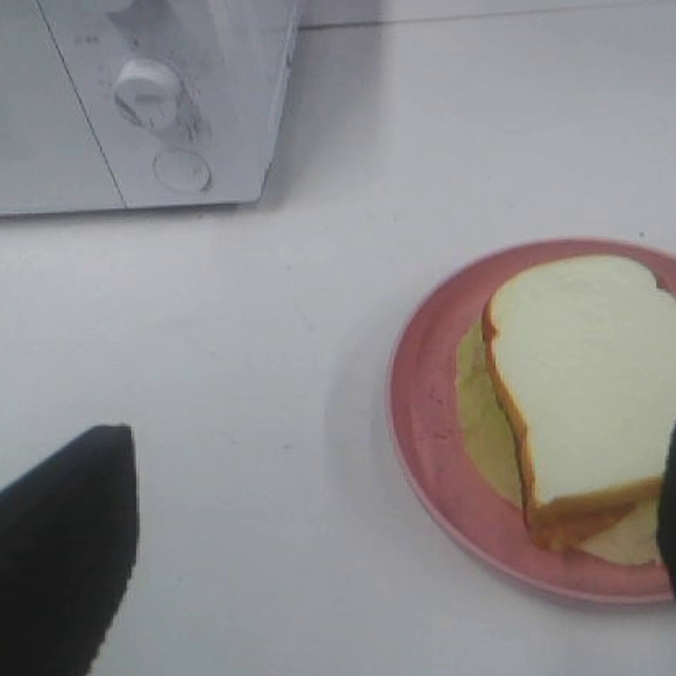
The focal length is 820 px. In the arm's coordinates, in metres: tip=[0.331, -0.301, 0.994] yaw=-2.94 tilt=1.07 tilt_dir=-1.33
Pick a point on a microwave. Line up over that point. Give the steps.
Microwave: at (79, 58)
Where the gripper would land: below the image
Offset right in the image ≈ -0.186 m
Offset up in the image ≈ 0.346 m
Image right, in the arm's axes = (cos(yaw), sin(yaw)) = (cos(-2.94), sin(-2.94)) = (-0.980, -0.200)
Image up, in the arm's axes = (-sin(yaw), cos(yaw)) = (0.200, -0.980)
Move = offset right · image right + offset up · image up = -0.186 · (-0.980, -0.200) + 0.346 · (0.200, -0.980) = (0.251, -0.302) m
Target = tip + move = (0.331, -0.301) + (0.251, -0.302) = (0.582, -0.603) m
Length of the move = √(0.251² + (-0.302)²) = 0.393 m
Lined up before the move (within 0.02 m)? 0.393 ≥ 0.02, so no
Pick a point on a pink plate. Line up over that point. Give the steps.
Pink plate: at (448, 481)
Where the gripper would land: below the image
Offset right in the image ≈ 0.014 m
Offset up in the image ≈ 0.127 m
Image right, in the arm's axes = (cos(yaw), sin(yaw)) = (cos(-2.94), sin(-2.94)) = (-0.980, -0.200)
Image up, in the arm's axes = (-sin(yaw), cos(yaw)) = (0.200, -0.980)
Move = offset right · image right + offset up · image up = 0.014 · (-0.980, -0.200) + 0.127 · (0.200, -0.980) = (0.012, -0.127) m
Target = tip + move = (0.331, -0.301) + (0.012, -0.127) = (0.343, -0.428) m
Length of the move = √(0.012² + (-0.127)²) = 0.128 m
Lined up before the move (within 0.02 m)? 0.128 ≥ 0.02, so no
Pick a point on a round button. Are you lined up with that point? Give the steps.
Round button: at (181, 169)
Where the gripper would land: below the image
Offset right in the image ≈ -0.149 m
Offset up in the image ≈ 0.341 m
Image right, in the arm's axes = (cos(yaw), sin(yaw)) = (cos(-2.94), sin(-2.94)) = (-0.980, -0.200)
Image up, in the arm's axes = (-sin(yaw), cos(yaw)) = (0.200, -0.980)
Move = offset right · image right + offset up · image up = -0.149 · (-0.980, -0.200) + 0.341 · (0.200, -0.980) = (0.214, -0.304) m
Target = tip + move = (0.331, -0.301) + (0.214, -0.304) = (0.545, -0.605) m
Length of the move = √(0.214² + (-0.304)²) = 0.372 m
Lined up (within 0.02 m)? 0.372 ≥ 0.02, so no
